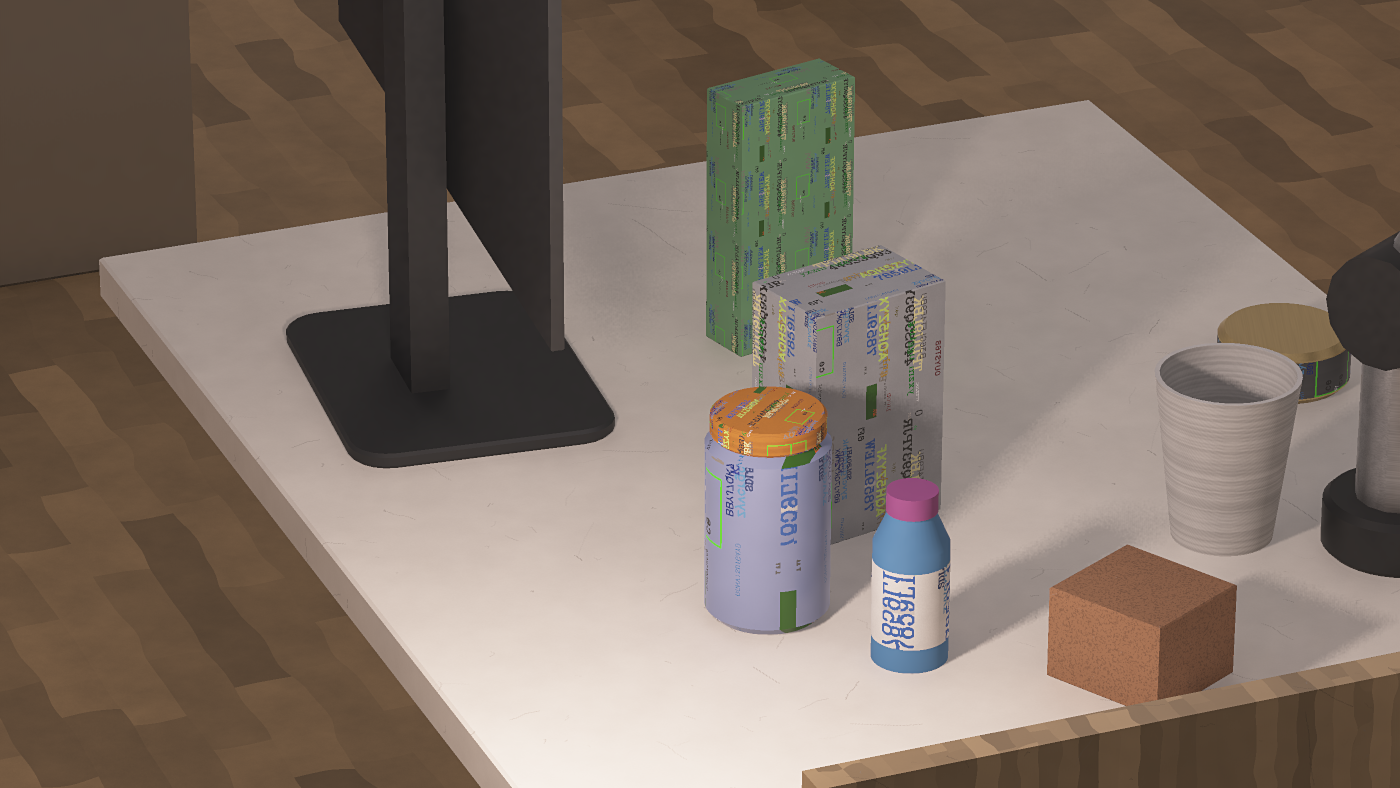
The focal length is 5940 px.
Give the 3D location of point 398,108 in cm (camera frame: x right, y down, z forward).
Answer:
(-18.6, -17.6, 366.4)

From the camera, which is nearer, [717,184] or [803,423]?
[803,423]

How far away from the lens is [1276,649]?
11.292 feet

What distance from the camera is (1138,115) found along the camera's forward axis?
579.2 centimetres

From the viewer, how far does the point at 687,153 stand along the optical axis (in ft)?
18.715

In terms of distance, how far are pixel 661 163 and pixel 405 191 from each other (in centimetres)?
201.6

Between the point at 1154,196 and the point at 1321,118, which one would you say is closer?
the point at 1154,196

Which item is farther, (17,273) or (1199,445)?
(17,273)

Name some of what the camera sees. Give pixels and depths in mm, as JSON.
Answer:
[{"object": "monitor", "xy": [508, 187], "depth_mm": 3522}, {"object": "bottle", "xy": [910, 581], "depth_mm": 3388}]

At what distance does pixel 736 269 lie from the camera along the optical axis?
12.395 feet

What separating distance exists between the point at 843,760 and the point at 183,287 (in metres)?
0.763

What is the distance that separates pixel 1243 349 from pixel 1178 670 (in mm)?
276

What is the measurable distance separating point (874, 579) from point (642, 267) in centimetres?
57.3

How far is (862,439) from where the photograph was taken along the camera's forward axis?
11.629ft

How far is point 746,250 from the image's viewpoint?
3.770 m

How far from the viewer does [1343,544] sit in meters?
3.529

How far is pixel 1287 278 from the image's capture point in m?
3.914

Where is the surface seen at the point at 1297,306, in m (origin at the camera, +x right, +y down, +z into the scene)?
(0.381, -0.056, 3.789)
